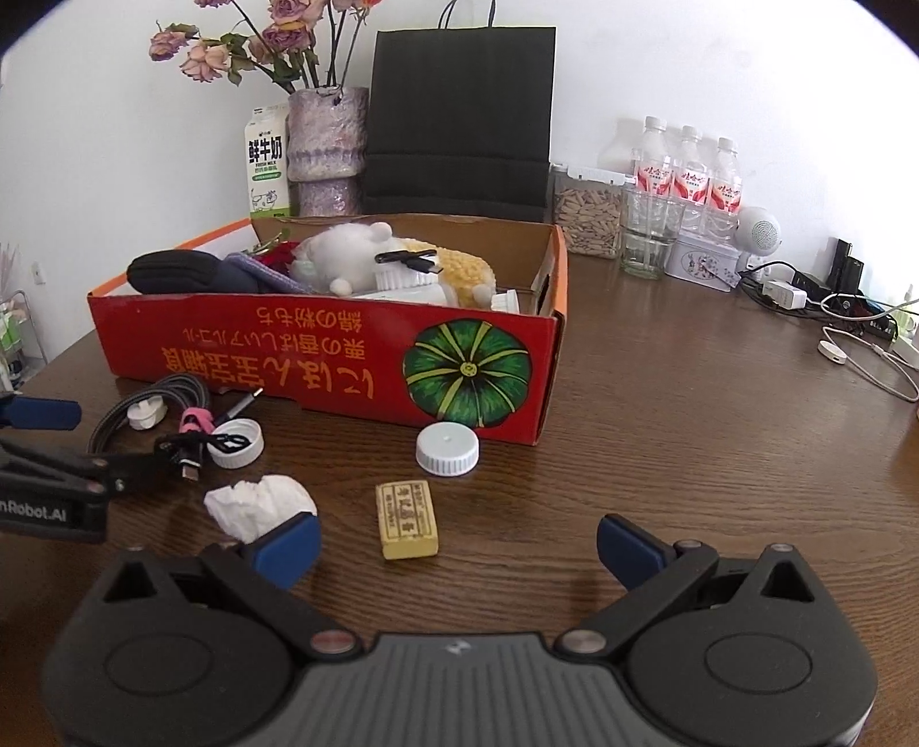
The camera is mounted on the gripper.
Suppose the picture is spun 180°: on which side of the small gold bar-shaped block located at 403,504 does the white tissue land, left or right?
Options: left | right
right
Which side of the white tissue is the midpoint between the small gold bar-shaped block located at 403,504 and the white tissue, left or right?
Options: right | left
right
